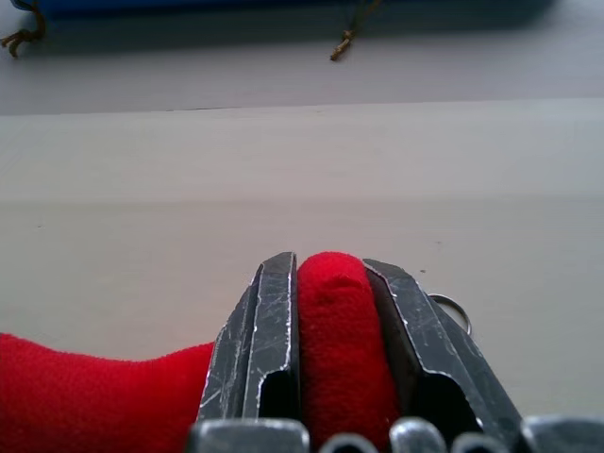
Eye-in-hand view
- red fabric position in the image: <331, 322>
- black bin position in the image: not visible
